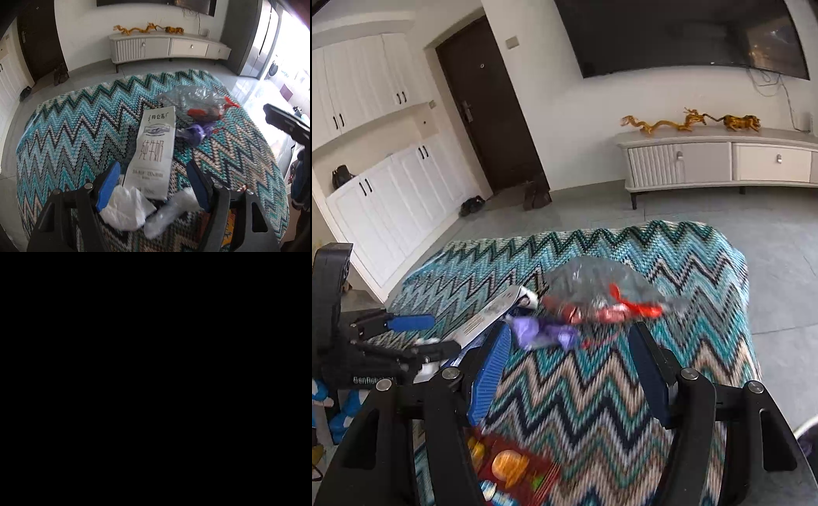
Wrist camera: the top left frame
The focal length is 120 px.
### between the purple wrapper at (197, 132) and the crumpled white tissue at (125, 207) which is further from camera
The purple wrapper.

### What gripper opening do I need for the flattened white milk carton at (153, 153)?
2.0 inches.

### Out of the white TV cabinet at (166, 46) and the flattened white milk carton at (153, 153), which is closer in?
The flattened white milk carton.

